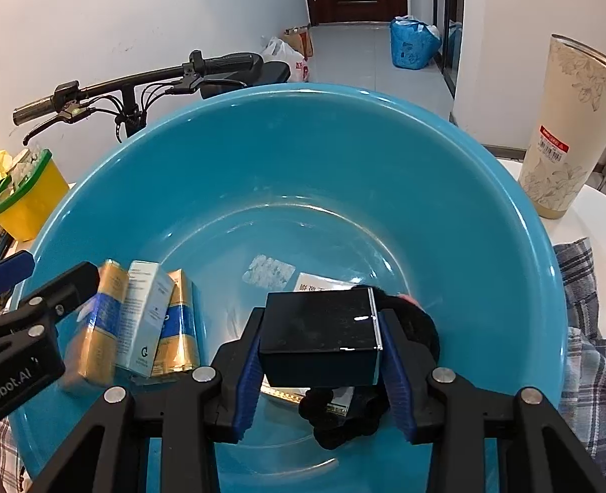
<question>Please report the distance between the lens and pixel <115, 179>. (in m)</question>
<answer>It's 0.228 m away.</answer>
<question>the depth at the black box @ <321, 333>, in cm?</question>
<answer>9.9 cm.</answer>
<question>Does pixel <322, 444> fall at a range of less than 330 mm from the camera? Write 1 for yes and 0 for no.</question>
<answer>1</answer>
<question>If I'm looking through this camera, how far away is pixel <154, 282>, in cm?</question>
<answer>Depth: 19.6 cm.</answer>
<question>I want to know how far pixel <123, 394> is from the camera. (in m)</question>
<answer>Roughly 0.064 m from the viewpoint.</answer>
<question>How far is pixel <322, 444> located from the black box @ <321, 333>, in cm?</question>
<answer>Looks like 9.2 cm.</answer>
